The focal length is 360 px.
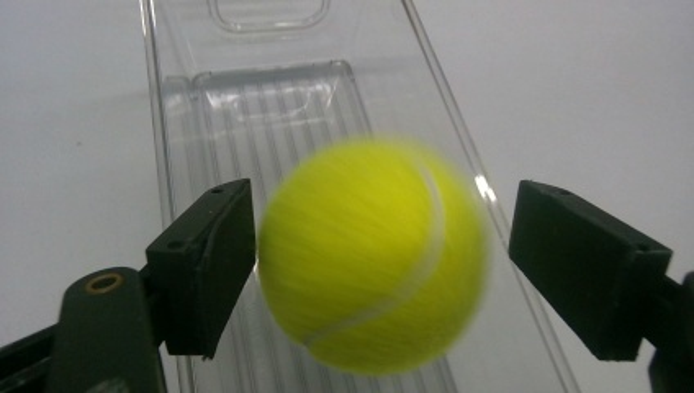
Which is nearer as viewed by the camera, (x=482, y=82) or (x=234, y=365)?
(x=234, y=365)

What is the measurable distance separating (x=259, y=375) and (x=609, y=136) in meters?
0.255

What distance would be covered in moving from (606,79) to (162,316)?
1.005 ft

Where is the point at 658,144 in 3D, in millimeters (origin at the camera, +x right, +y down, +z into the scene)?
(209, -35, 237)

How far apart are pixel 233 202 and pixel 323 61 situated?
164mm

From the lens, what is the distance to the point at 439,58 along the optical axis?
0.237 metres

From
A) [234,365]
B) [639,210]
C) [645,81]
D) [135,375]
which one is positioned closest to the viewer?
[135,375]

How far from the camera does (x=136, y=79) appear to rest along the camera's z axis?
0.656 feet

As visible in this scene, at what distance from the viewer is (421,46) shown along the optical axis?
9.35 inches

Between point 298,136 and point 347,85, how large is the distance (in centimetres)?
4.7

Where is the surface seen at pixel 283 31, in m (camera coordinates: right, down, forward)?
(-0.040, -0.105, 0.226)

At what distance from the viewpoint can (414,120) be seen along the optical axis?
0.216m

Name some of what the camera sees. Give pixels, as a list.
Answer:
- clear tray (270, 107)
- tennis ball (372, 256)

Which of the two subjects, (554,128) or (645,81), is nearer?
(554,128)

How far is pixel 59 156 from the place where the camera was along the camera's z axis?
0.590 ft

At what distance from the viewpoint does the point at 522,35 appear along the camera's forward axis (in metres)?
0.255

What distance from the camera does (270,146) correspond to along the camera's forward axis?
7.79 inches

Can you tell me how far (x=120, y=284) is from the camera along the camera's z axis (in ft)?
0.212
